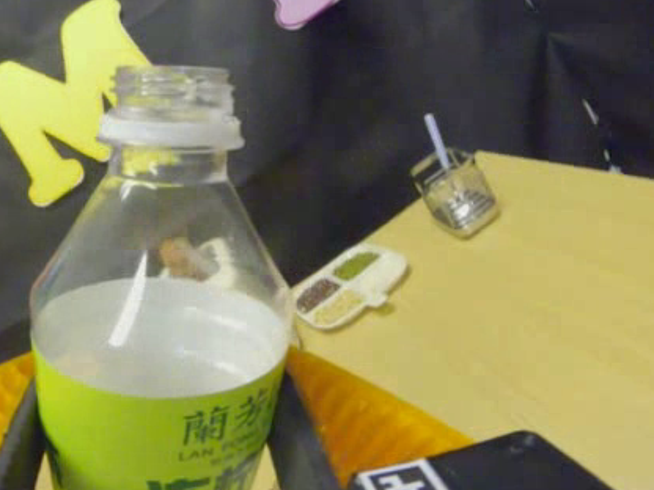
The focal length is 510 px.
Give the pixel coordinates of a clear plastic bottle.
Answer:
(159, 357)

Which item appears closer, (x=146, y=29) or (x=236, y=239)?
(x=236, y=239)

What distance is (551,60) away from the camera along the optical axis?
986mm

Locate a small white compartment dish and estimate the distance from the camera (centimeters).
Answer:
[348,286], 72.4 centimeters

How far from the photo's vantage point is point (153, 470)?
10.3cm

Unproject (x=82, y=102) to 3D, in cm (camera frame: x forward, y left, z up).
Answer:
(75.7, 41.1, 27.4)

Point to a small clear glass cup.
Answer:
[458,192]

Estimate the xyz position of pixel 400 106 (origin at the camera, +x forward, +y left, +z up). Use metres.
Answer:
(0.912, -0.146, 0.285)

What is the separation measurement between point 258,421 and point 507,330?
1.406 ft

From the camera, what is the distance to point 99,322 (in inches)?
3.81

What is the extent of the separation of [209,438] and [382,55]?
904 millimetres

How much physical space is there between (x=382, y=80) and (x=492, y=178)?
29.0cm

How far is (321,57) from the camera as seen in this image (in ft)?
2.782

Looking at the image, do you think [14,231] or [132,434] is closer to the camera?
[132,434]

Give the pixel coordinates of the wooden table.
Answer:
[634,325]

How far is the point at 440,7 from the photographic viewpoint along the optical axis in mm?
892

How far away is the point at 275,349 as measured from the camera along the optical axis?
0.375 feet

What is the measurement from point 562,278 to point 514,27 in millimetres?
717

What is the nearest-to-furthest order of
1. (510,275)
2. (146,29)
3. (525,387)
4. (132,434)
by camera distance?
(132,434)
(525,387)
(510,275)
(146,29)

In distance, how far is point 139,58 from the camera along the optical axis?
0.766 m

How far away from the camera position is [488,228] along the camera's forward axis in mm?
693
